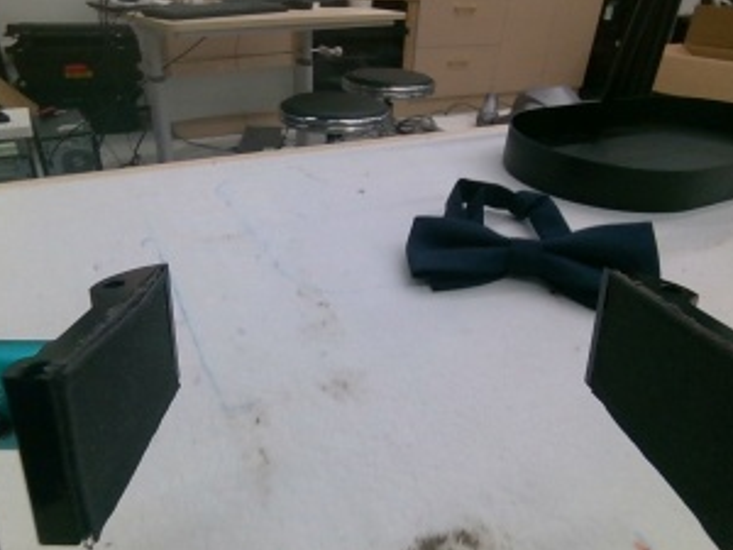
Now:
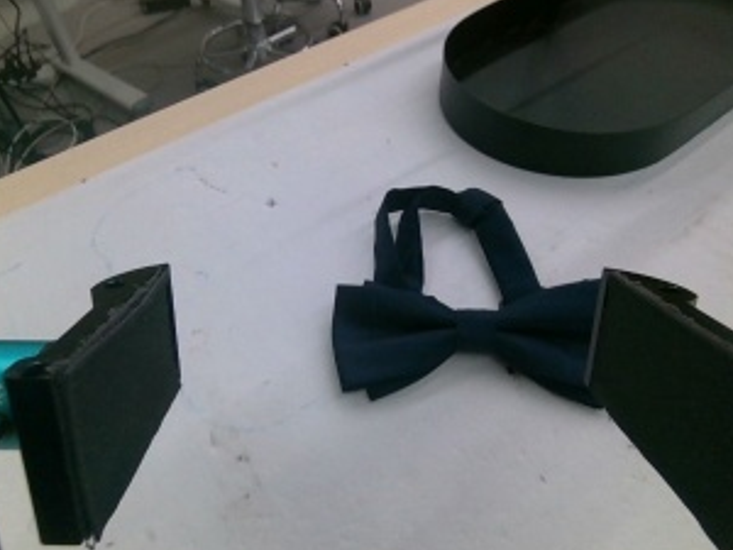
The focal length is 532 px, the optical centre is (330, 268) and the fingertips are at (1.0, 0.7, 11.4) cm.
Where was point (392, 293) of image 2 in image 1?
[458, 222]
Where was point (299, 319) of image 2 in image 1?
[378, 246]
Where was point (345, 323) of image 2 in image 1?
[418, 239]
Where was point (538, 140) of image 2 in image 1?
[584, 173]
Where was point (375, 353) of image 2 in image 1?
[441, 256]
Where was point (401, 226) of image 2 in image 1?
[468, 202]
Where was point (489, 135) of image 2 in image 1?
[544, 172]
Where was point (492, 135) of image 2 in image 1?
[546, 172]
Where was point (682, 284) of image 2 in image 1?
[685, 284]
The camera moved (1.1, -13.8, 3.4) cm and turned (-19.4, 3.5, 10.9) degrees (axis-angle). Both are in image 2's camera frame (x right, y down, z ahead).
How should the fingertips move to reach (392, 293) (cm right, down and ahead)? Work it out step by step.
Match in image 1: (458, 222)
Lens distortion: small
With the camera's turn undone = (458, 222) rotated by (19.4, -3.5, -10.9) degrees = (405, 7)
Parallax in y = 7 − 293 = -286 px
Pixels from centre = 7 − 268 = -261 px
Depth = (focal length × move down − pixels from centre × move ahead) ÷ parallax = (532 × (-13.8) − (-261) × 3.4) ÷ (-286) = (-7341.6 − (-887.4)) ÷ (-286) = -6454.2 ÷ (-286) = 22.6 cm
Right of the camera = (x − centre x) × depth ÷ focal length = (392 − 330) × 22.6 ÷ 532 = 2.6 cm
Down from the camera = (y − centre y) × depth ÷ focal length = (293 − 268) × 22.6 ÷ 532 = 1.1 cm
Offset = (right, down, depth) − fingertips = (2.6, 1.1, 22.6) − (1.0, 0.7, 11.4) = (1.6, 0.4, 11.2) cm
Between the fingers? no
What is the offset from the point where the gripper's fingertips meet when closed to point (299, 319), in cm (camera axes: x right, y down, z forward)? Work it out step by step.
Match in image 1: (378, 246)
Lens distortion: small
With the camera's turn undone = (378, 246) rotated by (19.4, -3.5, -10.9) degrees = (324, 51)
Parallax in y = 51 − 319 = -268 px
Pixels from centre = 51 − 268 = -217 px
Depth = (focal length × move down − pixels from centre × move ahead) ÷ parallax = (532 × (-13.8) − (-217) × 3.4) ÷ (-268) = (-7341.6 − (-737.8)) ÷ (-268) = -6603.8 ÷ (-268) = 24.6 cm
Right of the camera = (x − centre x) × depth ÷ focal length = (299 − 330) × 24.6 ÷ 532 = -1.4 cm
Down from the camera = (y − centre y) × depth ÷ focal length = (319 − 268) × 24.6 ÷ 532 = 2.4 cm
Offset = (right, down, depth) − fingertips = (-1.4, 2.4, 24.6) − (1.0, 0.7, 11.4) = (-2.4, 1.7, 13.2) cm
Between the fingers? no
